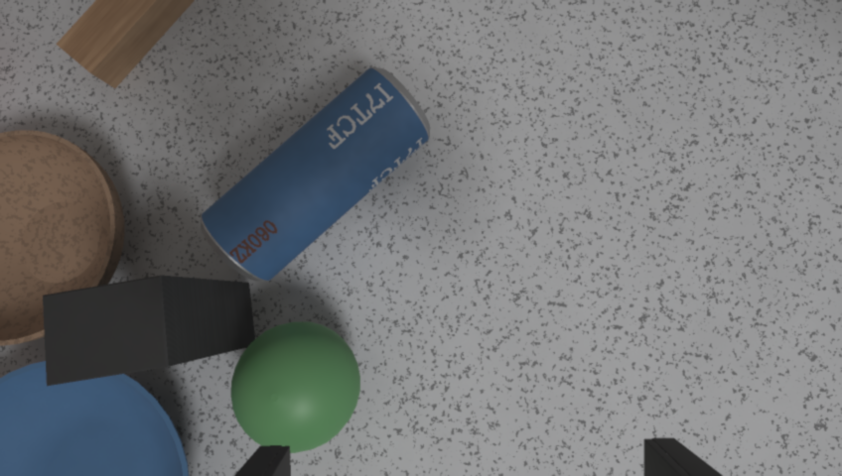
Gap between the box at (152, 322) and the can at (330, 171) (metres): 0.011 m
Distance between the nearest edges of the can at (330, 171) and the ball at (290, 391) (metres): 0.027 m
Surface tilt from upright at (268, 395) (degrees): 82 deg
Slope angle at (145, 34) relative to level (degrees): 90 deg
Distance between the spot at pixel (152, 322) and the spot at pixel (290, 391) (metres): 0.067 m
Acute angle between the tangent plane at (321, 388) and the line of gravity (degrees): 53 deg
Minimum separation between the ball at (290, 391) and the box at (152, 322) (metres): 0.008 m
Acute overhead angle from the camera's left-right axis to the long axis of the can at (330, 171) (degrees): 42 deg
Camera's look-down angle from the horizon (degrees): 82 deg
